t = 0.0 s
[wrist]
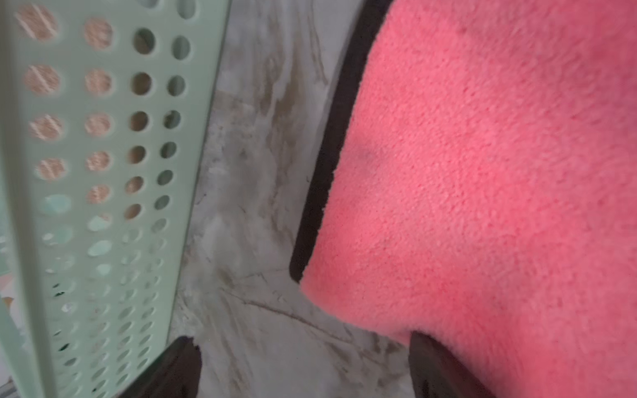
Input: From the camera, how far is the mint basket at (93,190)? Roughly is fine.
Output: 0.10 meters
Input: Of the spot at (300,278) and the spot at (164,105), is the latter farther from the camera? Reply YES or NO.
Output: NO
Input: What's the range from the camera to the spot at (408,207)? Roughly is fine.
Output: 0.10 meters
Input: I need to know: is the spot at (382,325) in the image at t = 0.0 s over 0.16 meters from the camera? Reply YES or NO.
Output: NO
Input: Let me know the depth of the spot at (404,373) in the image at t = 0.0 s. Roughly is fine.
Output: 0.12 meters
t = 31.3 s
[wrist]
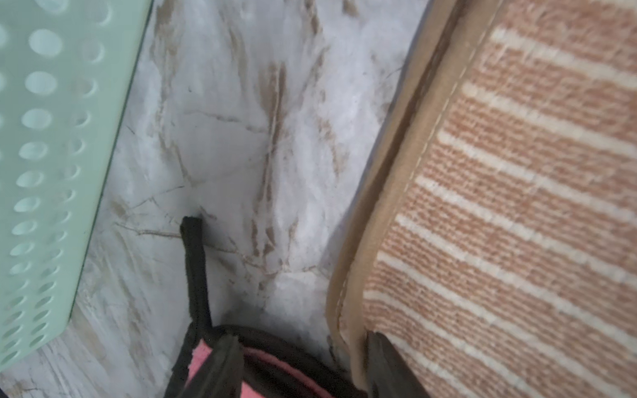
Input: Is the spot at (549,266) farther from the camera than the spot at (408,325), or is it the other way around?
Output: the spot at (408,325)
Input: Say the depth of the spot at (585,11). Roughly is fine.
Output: 0.07 meters
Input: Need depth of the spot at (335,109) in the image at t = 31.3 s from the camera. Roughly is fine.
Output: 0.10 meters
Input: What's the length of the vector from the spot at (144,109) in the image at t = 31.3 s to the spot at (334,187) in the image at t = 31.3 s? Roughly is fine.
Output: 0.10 meters
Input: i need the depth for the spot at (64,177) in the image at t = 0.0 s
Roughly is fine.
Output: 0.09 meters
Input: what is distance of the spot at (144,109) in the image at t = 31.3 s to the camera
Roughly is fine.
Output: 0.13 meters
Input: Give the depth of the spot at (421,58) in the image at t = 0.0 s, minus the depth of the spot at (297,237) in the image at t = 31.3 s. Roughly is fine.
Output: -0.03 meters
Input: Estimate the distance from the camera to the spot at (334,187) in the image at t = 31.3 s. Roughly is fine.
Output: 0.10 meters
